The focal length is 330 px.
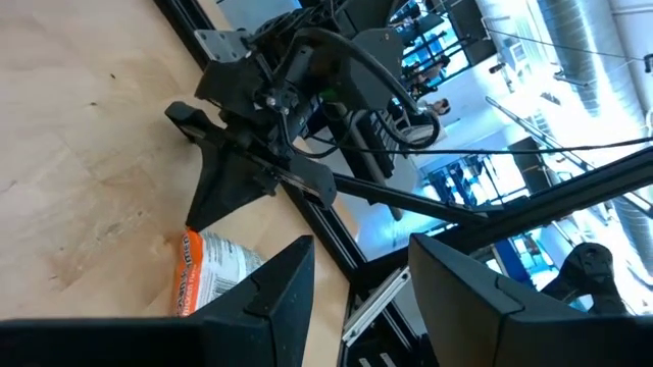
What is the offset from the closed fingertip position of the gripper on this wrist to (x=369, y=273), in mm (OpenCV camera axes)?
(57, 124, 434)

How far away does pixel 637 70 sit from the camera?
3.253 m

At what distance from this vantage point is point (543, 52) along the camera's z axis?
406.2 cm

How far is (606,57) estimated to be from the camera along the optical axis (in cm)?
335.5

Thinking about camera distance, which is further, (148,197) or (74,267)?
(148,197)

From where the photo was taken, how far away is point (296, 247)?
0.094m

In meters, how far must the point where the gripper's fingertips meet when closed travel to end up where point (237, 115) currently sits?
0.195

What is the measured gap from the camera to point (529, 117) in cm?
447.9

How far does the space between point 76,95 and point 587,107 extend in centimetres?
482.6

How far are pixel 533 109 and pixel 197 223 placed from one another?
5.149 meters

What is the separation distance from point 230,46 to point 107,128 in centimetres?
27.1

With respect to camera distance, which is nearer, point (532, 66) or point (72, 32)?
point (72, 32)

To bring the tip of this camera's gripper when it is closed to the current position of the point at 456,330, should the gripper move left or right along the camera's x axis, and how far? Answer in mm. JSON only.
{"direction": "right", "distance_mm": 19}

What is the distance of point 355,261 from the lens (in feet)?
1.865

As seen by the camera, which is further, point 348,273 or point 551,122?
point 551,122

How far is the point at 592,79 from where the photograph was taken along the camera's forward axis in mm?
3561

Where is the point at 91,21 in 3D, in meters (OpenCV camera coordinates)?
(-0.227, -0.158, 0.312)

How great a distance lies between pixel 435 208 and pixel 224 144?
1.028 ft

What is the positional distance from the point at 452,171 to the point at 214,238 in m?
4.638

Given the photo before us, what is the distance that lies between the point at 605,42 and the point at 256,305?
4.575 metres

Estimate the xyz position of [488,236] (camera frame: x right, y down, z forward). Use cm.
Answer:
(22.6, 7.0, 46.8)

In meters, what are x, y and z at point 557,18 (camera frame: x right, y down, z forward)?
(2.510, -1.848, 3.591)

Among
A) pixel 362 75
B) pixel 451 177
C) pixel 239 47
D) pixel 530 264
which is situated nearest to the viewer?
pixel 362 75

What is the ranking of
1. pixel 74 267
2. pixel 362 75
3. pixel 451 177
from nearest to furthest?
pixel 74 267
pixel 362 75
pixel 451 177

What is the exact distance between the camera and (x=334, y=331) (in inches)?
17.56

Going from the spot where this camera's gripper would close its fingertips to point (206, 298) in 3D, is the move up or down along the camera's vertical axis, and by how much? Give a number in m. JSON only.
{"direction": "down", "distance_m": 0.067}

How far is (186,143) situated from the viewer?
35.5cm
